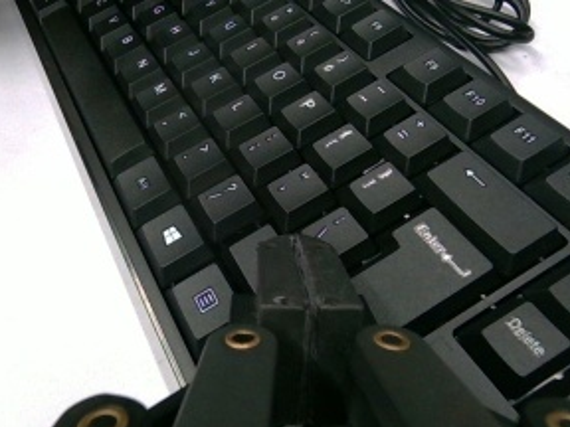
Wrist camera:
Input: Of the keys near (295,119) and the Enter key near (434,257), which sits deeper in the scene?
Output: the keys
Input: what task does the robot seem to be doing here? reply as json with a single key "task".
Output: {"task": "pressing a key on the keyboard"}
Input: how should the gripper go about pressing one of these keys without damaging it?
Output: keep the jaws closed and push straight down gently on the middle of the key, easing off once it goes down.
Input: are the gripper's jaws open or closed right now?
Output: the jaws are closed, with the two tips pressed together.
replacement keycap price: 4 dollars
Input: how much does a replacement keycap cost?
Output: a replacement keycap costs 4 dollars.
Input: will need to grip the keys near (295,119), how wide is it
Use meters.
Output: approx. 0.017 m
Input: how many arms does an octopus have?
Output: an octopus has eight arms.
